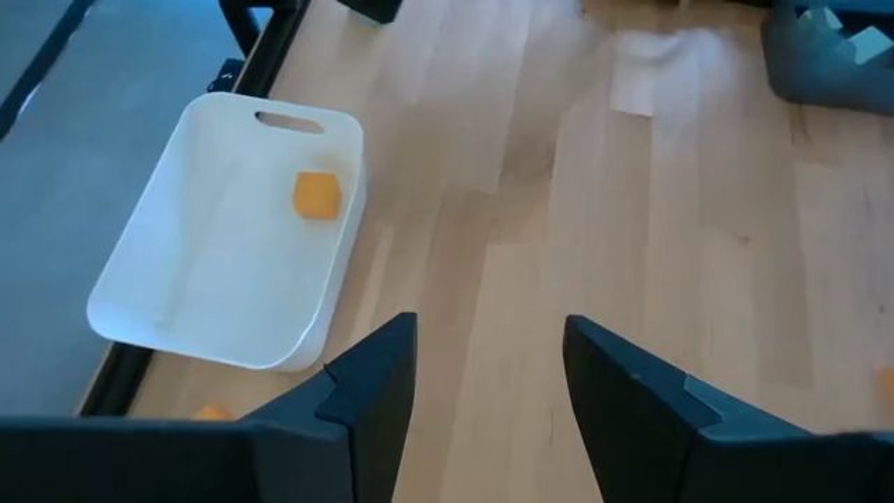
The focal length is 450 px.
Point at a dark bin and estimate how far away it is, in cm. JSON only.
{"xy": [824, 57], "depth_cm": 44.2}
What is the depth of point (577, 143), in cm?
44.9
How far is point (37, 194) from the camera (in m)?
1.378
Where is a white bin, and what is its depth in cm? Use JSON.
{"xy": [169, 299], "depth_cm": 36.5}
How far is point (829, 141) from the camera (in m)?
0.460
